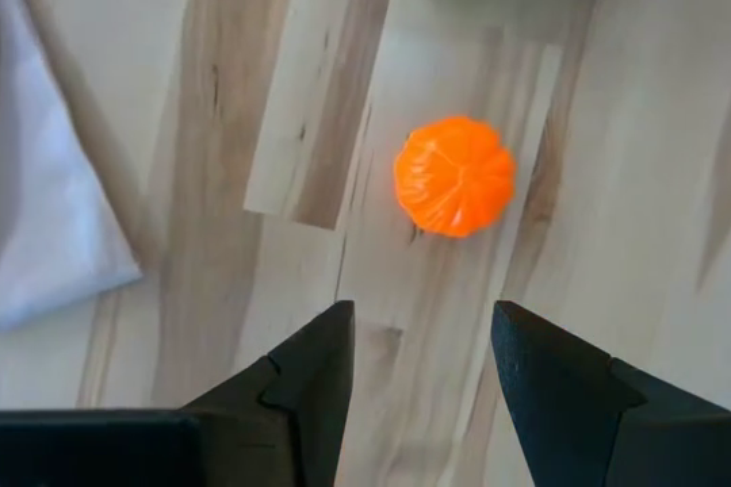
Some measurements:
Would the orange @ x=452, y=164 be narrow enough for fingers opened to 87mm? Yes.
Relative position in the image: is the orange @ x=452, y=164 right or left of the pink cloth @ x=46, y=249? Right.
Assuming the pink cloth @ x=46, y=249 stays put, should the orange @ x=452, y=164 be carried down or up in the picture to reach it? Down.
